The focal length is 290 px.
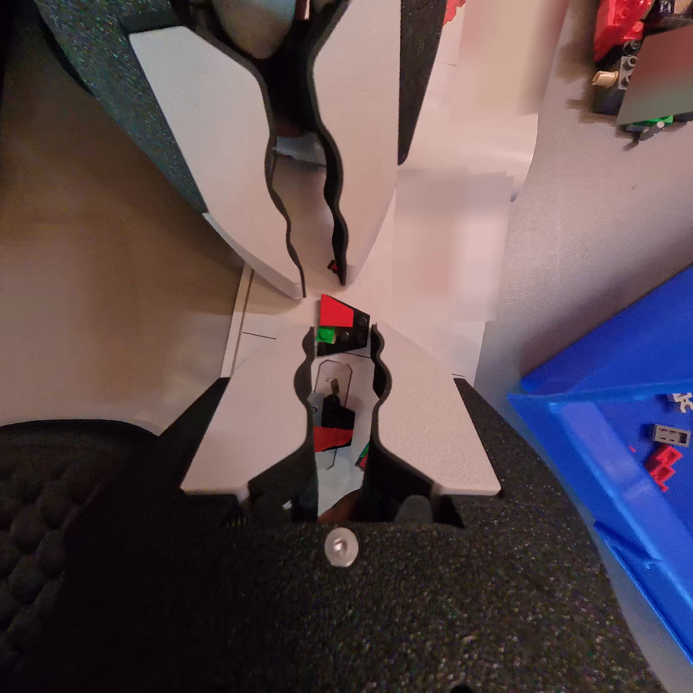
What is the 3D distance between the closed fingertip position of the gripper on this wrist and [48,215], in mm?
168

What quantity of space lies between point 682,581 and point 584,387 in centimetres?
7.0

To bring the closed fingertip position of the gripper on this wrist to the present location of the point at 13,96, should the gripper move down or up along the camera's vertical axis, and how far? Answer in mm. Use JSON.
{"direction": "up", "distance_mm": 125}

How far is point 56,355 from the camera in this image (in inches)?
5.97

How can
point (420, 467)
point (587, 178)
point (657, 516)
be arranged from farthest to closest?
point (587, 178) → point (657, 516) → point (420, 467)

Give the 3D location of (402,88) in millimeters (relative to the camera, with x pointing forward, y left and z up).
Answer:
(88, -17, 78)

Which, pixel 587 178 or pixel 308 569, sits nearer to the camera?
pixel 308 569

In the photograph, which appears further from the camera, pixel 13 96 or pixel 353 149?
pixel 13 96

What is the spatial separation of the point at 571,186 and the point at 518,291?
0.061 metres

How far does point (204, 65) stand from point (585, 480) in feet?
0.562

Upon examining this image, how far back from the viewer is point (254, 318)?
0.150m

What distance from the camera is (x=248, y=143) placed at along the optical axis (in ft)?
0.278

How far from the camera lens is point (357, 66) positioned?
81 mm

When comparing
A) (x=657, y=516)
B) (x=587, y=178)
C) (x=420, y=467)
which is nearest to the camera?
(x=420, y=467)

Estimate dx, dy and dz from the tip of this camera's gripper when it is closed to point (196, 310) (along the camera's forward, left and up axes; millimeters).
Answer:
(8, 77, 9)

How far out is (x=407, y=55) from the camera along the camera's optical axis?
8.3 cm

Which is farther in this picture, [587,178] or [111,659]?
[587,178]

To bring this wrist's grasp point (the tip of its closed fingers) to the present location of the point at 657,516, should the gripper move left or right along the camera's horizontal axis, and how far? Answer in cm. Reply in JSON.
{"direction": "right", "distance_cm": 10.2}

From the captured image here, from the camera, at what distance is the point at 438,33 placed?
0.082m

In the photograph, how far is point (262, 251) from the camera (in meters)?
0.109

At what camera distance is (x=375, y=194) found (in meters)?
0.107

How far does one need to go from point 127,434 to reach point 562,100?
27.8 cm

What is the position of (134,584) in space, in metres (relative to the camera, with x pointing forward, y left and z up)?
(0.049, 0.035, -0.040)

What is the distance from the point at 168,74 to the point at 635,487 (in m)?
0.179

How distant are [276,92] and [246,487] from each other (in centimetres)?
13.4

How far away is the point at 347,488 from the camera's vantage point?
0.147m

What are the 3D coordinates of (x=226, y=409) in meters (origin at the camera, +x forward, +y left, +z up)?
(0.082, 0.034, -0.018)
